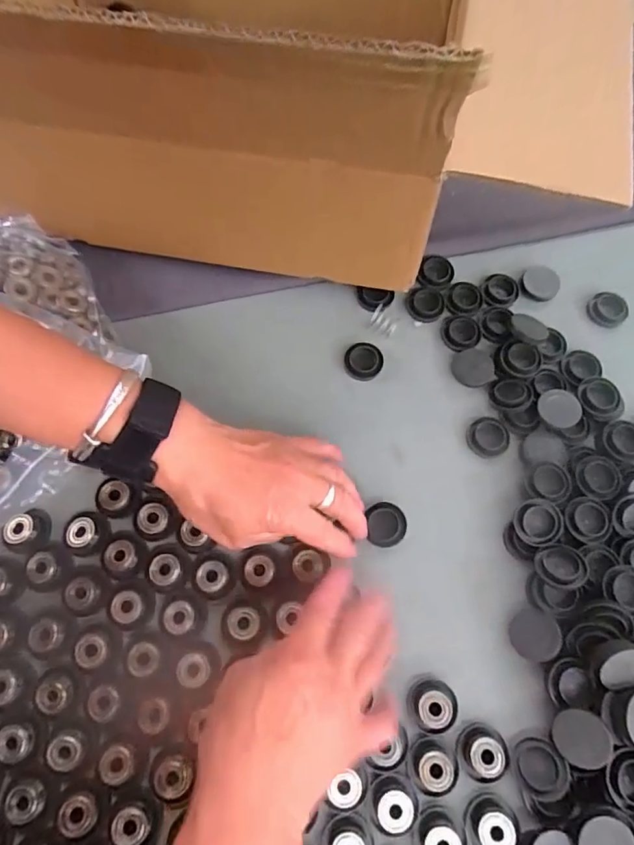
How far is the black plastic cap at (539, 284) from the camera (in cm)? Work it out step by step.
Opposite edges: (519, 283), (560, 283)
Physical size ≈ 3.6 cm
Size in the image = 560 − 519 = 41 px
Focal length ≈ 480 px
Depth = focal length × physical size ÷ size in the image = 480 × 3.6 ÷ 41 = 42.1 cm
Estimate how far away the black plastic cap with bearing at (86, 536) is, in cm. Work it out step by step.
Opposite edges: (63, 533), (110, 533)
Physical size ≈ 3.5 cm
Size in the image = 110 − 63 = 47 px
Depth = focal length × physical size ÷ size in the image = 480 × 3.5 ÷ 47 = 35.7 cm
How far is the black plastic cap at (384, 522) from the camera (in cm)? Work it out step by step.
Opposite edges: (385, 501), (385, 548)
Physical size ≈ 3.4 cm
Size in the image = 548 − 501 = 47 px
Depth = focal length × physical size ÷ size in the image = 480 × 3.4 ÷ 47 = 34.7 cm
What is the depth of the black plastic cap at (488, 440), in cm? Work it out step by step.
Opposite edges: (465, 437), (510, 437)
Physical size ≈ 3.5 cm
Size in the image = 510 − 465 = 45 px
Depth = focal length × physical size ÷ size in the image = 480 × 3.5 ÷ 45 = 37.3 cm
